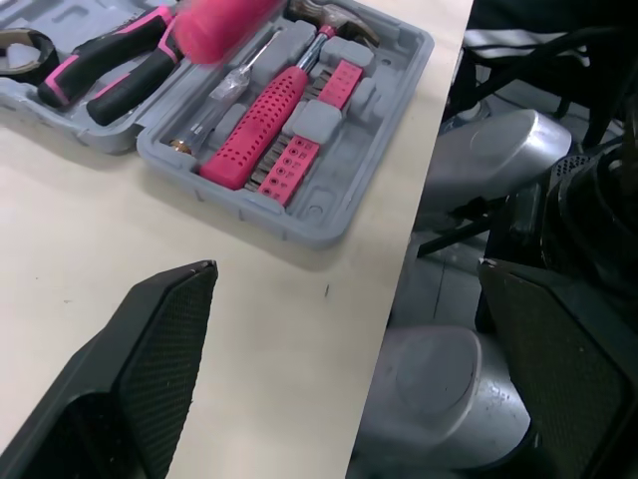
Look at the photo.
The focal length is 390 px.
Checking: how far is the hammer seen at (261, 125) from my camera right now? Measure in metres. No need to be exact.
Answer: Roughly 0.22 metres from the viewpoint.
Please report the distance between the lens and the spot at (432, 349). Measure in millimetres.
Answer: Its depth is about 288 millimetres.
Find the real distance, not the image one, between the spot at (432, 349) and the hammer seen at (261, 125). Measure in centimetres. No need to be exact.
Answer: About 20 centimetres apart.
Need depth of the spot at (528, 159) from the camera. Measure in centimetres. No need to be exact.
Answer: I'd say 36 centimetres.
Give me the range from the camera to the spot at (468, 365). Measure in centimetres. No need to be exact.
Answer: 26 centimetres.
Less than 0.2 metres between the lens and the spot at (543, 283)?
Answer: yes
